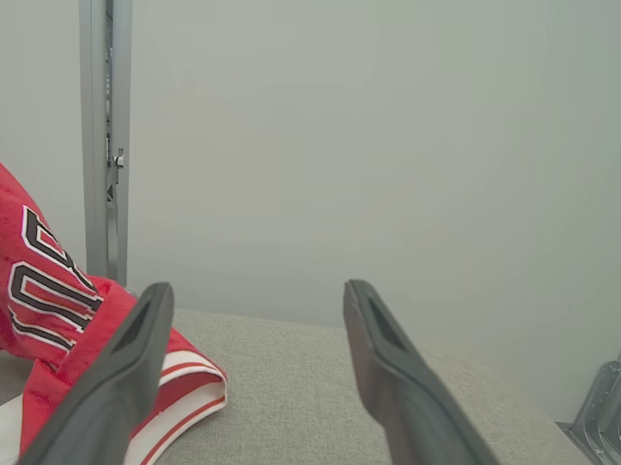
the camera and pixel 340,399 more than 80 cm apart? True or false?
False
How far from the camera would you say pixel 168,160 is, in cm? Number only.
70.0
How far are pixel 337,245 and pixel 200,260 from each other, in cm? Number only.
24.8
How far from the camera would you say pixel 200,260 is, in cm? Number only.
75.8
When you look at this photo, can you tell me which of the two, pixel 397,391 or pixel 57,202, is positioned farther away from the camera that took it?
pixel 57,202
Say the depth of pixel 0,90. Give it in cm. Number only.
63.2
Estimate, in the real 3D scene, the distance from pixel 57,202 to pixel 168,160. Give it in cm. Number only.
21.5
